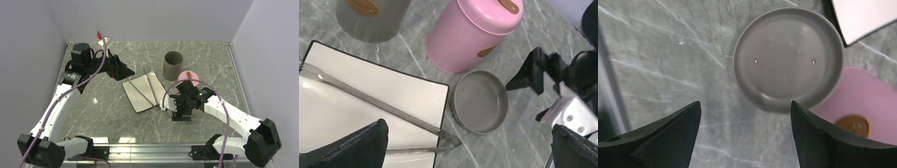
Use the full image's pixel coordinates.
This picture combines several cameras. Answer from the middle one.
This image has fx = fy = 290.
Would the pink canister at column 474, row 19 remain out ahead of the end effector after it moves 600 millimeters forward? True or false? False.
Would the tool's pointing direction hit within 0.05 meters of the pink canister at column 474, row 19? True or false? False.
